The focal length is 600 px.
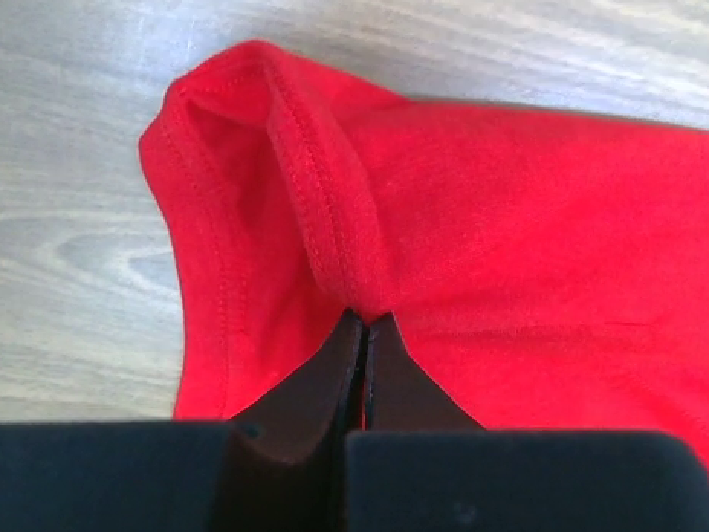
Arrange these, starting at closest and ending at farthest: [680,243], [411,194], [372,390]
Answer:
[372,390] → [411,194] → [680,243]

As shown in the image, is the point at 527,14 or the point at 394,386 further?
the point at 527,14

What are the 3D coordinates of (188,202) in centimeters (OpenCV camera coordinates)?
(-5.3, -2.0, 19.4)

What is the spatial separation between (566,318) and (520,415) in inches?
1.61

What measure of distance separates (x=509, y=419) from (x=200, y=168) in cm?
14.2

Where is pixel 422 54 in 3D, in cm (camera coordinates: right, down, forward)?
(2.3, -7.0, 19.5)

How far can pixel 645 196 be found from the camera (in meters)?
0.203

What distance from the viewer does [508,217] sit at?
195 mm

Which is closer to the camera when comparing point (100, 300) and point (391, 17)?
point (391, 17)

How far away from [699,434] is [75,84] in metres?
0.261

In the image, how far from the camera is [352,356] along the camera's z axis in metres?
0.108

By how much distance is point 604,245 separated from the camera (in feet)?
0.674

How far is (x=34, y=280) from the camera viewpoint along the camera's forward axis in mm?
209

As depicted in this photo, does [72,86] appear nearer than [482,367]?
Yes

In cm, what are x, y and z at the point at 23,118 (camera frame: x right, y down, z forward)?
(-10.4, -4.7, 19.3)

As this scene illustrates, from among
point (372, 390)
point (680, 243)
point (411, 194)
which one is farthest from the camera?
point (680, 243)

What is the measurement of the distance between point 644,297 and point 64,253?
205mm

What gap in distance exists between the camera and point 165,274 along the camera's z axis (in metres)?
0.212

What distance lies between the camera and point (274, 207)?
184mm

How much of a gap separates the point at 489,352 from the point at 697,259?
0.278ft

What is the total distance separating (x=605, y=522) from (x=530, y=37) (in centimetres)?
19.5

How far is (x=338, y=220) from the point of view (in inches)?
5.98

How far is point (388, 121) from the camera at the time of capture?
0.189m
